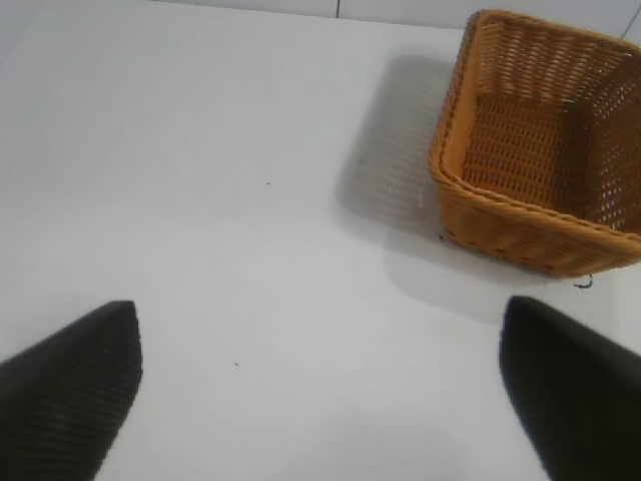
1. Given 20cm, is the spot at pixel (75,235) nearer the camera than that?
no
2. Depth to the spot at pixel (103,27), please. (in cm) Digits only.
60.0
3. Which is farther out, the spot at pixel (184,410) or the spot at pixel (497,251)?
spot at pixel (497,251)
